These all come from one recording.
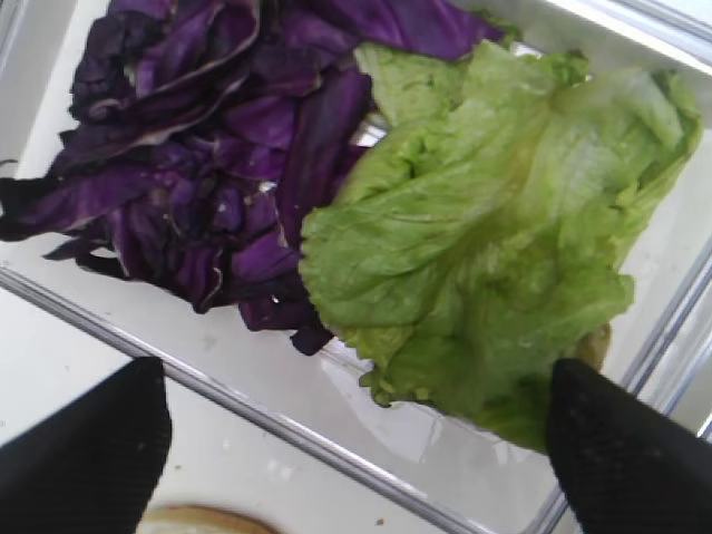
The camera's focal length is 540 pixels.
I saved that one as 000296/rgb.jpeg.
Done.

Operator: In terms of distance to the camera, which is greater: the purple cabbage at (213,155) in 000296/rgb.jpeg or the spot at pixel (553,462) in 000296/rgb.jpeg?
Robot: It's the purple cabbage at (213,155) in 000296/rgb.jpeg.
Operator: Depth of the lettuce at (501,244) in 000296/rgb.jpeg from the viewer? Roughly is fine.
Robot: I'd say 16 centimeters.
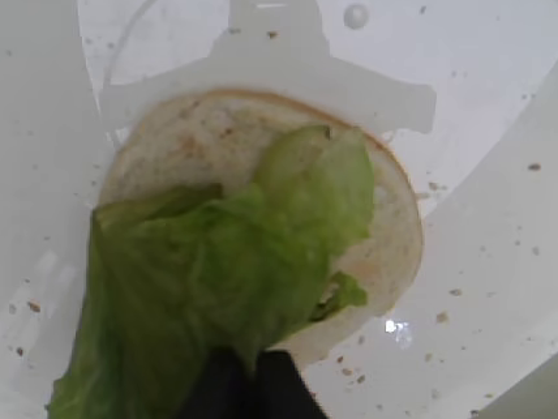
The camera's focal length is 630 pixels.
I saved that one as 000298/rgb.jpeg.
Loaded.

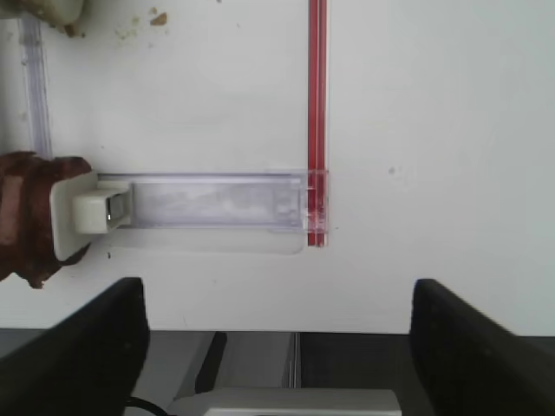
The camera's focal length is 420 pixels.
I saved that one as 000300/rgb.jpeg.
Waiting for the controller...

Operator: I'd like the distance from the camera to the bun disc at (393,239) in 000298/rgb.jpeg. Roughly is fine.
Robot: The camera is 17 centimeters from the bun disc at (393,239) in 000298/rgb.jpeg.
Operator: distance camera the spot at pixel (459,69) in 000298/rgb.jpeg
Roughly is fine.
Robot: I'd say 17 centimeters.
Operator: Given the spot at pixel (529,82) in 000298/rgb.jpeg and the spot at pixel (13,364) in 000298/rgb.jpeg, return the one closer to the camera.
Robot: That's the spot at pixel (529,82) in 000298/rgb.jpeg.
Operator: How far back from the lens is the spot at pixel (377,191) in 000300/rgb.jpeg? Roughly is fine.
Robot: It's 25 centimeters away.
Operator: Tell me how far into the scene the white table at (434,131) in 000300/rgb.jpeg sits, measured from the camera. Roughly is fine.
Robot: 25 centimeters, roughly.
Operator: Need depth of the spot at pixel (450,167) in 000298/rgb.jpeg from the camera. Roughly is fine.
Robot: Estimated at 18 centimeters.
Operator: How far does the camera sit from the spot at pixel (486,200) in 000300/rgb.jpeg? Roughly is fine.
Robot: Depth: 25 centimeters.
